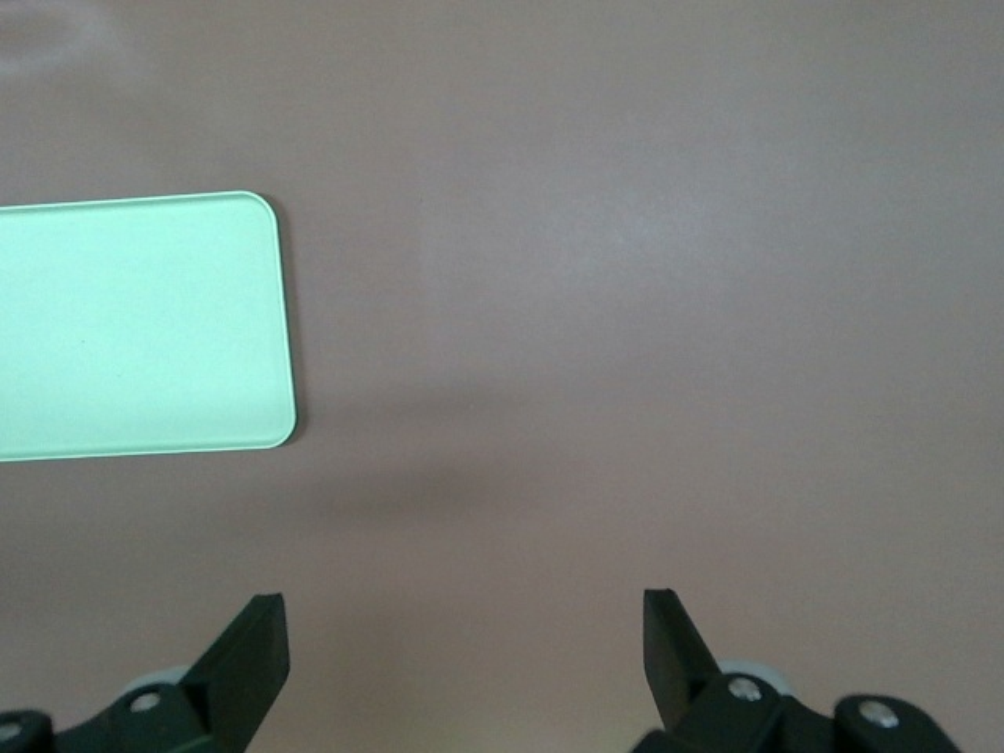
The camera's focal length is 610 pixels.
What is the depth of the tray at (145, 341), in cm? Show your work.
Physical size ≈ 26.4 cm
Edge pixels: (135, 200), (148, 452)
Size in the image = √((148 - 135)² + (452 - 200)²) = 252 px
Depth = focal length · physical size / size in the image = 610 · 26.4 / 252 = 63.9 cm
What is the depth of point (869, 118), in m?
0.583
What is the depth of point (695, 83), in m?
0.586
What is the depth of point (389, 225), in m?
0.613
